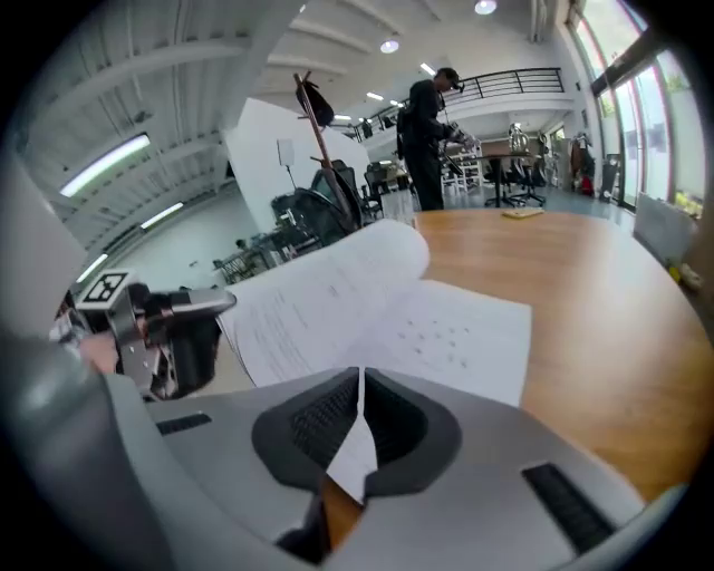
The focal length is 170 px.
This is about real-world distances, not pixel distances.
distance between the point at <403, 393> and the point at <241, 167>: 340.7 centimeters
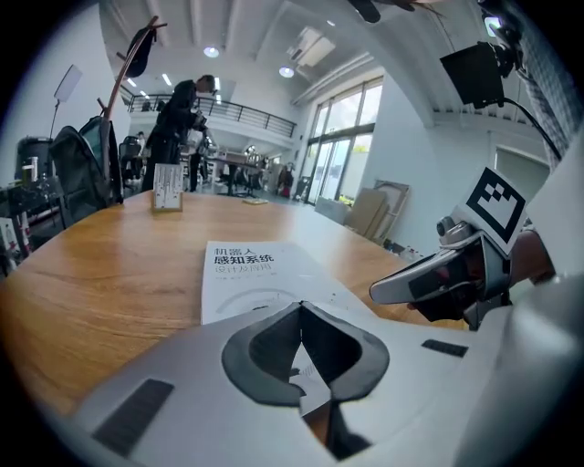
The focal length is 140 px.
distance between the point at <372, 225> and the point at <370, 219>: 12.1 centimeters
